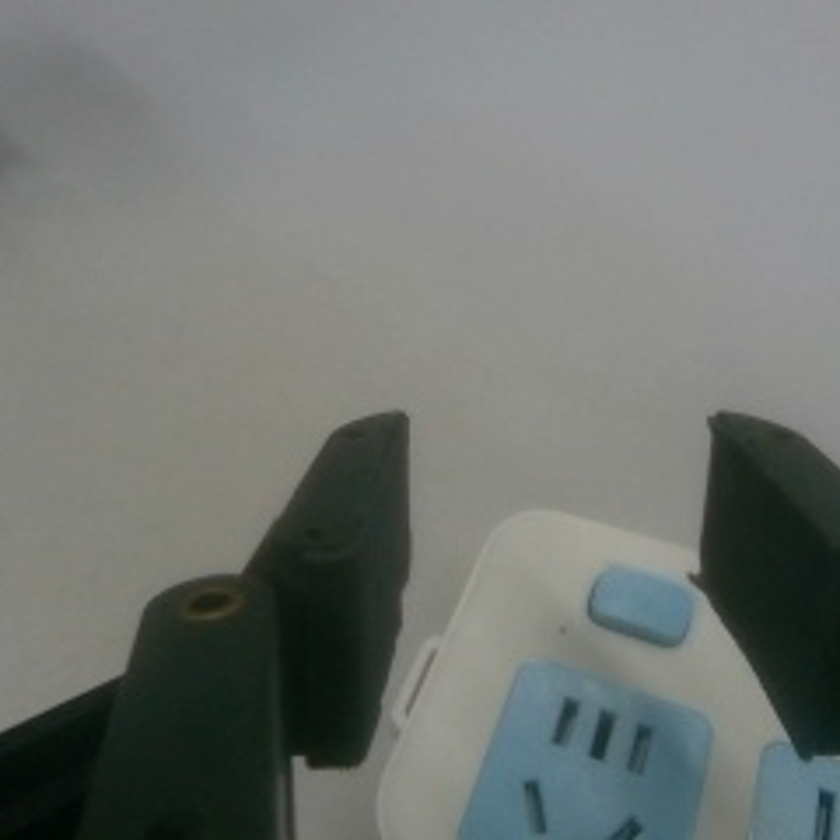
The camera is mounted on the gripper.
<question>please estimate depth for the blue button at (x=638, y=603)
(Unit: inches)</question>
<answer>About 5.4 inches.</answer>
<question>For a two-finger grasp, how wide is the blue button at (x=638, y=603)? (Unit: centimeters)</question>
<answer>About 1.2 centimeters.</answer>
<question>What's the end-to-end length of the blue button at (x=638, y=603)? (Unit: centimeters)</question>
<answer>About 1.7 centimeters.</answer>
